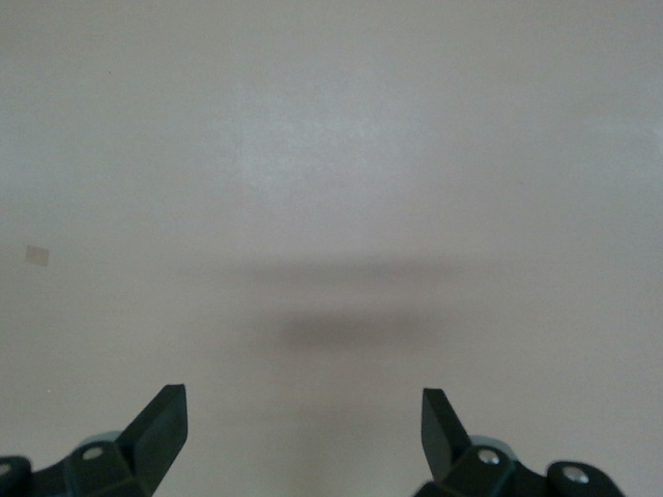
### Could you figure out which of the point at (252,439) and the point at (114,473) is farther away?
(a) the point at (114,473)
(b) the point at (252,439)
(b) the point at (252,439)

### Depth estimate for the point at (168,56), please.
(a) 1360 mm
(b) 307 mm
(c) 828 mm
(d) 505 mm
(d) 505 mm

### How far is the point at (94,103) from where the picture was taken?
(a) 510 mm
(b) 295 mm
(a) 510 mm

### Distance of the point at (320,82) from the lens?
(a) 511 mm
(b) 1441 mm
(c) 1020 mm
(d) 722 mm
(a) 511 mm

